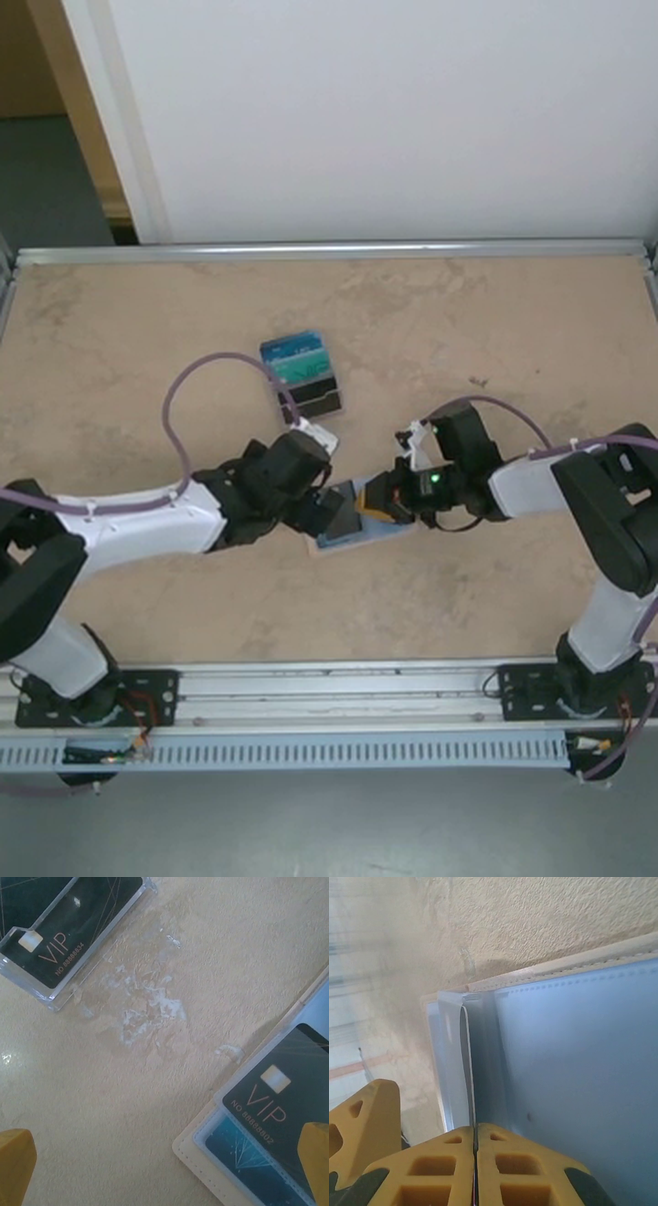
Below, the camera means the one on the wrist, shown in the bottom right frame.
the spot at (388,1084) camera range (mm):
109
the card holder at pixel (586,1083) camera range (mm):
70
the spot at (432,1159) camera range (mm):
71
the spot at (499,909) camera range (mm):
87
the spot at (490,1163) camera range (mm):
66
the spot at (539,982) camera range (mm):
77
